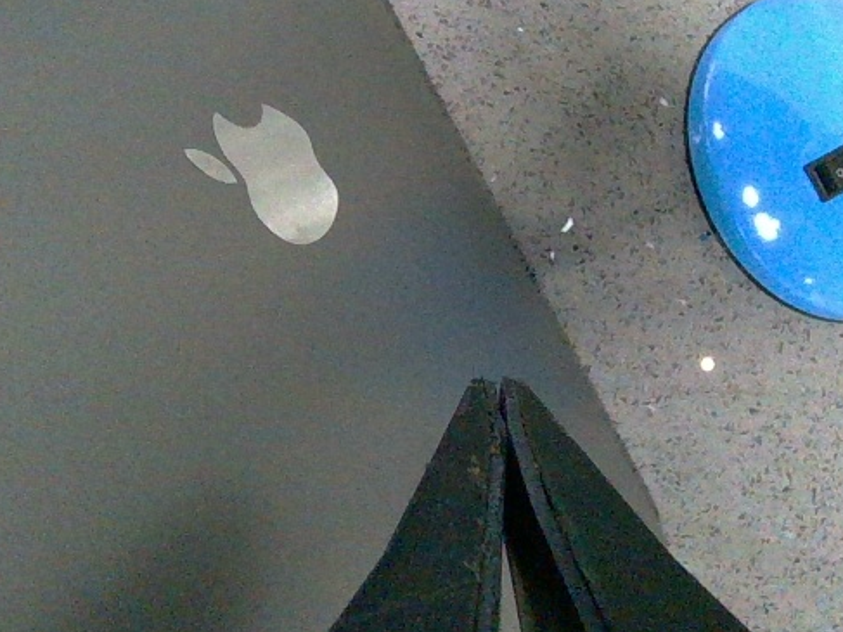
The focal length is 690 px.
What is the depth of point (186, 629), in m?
0.19
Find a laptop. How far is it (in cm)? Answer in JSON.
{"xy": [198, 277], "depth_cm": 20.4}
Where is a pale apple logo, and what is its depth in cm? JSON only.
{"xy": [293, 194], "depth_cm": 21.6}
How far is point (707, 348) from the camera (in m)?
0.26
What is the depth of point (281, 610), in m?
0.20
